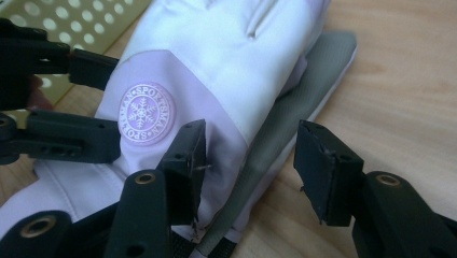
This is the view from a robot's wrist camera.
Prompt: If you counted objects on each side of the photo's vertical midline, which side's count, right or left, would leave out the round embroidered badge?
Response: Right.

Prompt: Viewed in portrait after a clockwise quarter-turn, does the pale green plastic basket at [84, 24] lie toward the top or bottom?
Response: Top.

